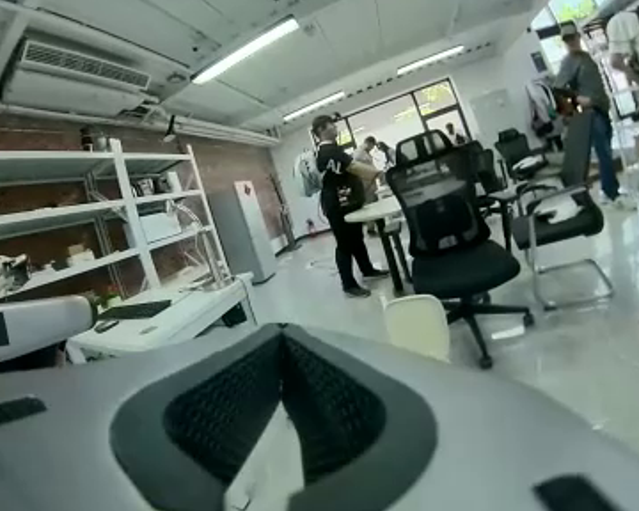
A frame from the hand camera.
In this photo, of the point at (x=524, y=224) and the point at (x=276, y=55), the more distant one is the point at (x=276, y=55).
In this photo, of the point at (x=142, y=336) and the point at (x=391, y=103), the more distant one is the point at (x=391, y=103).
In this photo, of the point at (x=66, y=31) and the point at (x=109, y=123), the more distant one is the point at (x=109, y=123).
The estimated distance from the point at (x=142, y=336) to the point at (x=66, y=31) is eight feet.
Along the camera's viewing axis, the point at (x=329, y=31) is eight feet out.
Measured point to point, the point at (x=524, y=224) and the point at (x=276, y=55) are eleven feet apart.
